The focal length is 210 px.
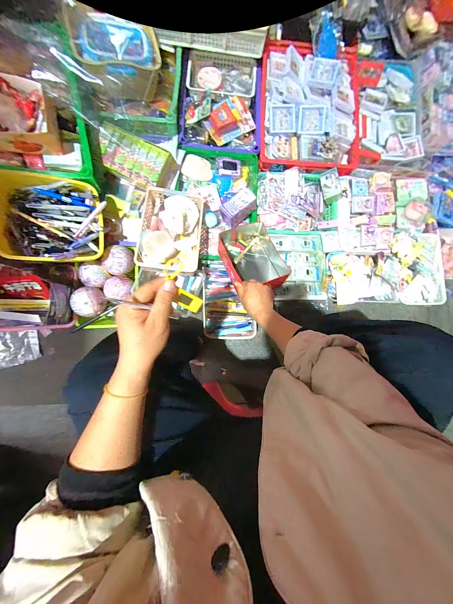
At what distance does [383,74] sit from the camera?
80.5 cm

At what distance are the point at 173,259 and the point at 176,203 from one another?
172mm

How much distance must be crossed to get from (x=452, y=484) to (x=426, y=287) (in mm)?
839

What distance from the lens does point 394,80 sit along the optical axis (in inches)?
31.63

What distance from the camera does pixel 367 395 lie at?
253 mm

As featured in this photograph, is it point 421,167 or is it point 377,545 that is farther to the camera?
point 421,167

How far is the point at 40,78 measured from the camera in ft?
1.769

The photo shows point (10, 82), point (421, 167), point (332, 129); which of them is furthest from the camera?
point (421, 167)

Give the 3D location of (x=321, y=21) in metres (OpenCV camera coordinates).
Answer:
(0.311, -0.917, 0.675)

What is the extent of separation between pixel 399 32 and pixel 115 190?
1263 millimetres

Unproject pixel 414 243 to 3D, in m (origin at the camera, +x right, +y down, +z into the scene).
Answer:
(0.678, -0.211, 0.745)

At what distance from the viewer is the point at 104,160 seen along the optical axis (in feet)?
2.091

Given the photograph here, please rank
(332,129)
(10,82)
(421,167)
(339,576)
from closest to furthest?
(339,576), (10,82), (332,129), (421,167)

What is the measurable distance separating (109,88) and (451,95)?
125.4 centimetres

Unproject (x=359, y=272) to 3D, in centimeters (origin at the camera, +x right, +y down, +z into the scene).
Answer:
(46.6, -10.3, 72.2)

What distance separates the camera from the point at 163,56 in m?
0.725

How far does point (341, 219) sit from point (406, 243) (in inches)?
9.83

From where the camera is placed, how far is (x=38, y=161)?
56.2 centimetres

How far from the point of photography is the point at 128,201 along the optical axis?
2.292 ft

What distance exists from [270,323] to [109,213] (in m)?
0.632

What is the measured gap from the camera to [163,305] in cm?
26.3

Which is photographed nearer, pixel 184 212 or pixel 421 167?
pixel 184 212

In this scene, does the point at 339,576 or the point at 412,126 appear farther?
the point at 412,126
